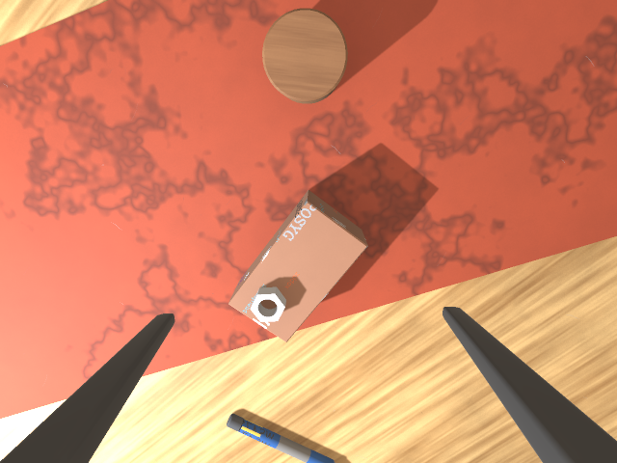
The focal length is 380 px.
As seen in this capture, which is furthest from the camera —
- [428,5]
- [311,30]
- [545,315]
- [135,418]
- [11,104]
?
[135,418]

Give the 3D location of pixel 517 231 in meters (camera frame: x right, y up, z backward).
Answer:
(0.149, 0.000, -0.272)

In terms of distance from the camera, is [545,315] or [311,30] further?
[545,315]

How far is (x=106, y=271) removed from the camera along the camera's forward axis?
0.29 metres

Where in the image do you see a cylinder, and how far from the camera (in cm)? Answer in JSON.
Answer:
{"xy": [305, 55], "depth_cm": 20.1}

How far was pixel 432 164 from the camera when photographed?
0.26 meters

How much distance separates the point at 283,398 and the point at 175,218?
17.3 centimetres

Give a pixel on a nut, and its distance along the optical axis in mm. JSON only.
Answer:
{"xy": [265, 312], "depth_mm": 246}

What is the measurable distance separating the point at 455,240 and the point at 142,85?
0.785ft

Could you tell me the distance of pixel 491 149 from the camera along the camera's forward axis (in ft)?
0.84

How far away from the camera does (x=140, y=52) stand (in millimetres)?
243

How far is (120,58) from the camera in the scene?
0.24 meters

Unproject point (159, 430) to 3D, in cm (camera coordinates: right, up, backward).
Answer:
(-13.0, -17.3, -33.1)

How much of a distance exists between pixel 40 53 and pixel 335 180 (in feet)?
0.68

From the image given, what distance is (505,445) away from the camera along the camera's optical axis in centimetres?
32.7

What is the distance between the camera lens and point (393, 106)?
249 millimetres

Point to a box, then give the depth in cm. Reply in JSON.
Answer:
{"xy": [301, 263], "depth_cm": 24.1}

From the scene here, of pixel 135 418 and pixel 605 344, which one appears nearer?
pixel 605 344

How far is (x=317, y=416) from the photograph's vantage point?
0.32m

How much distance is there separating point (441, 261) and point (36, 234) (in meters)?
0.30

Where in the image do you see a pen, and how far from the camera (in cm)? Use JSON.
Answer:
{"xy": [276, 440], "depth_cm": 32.0}
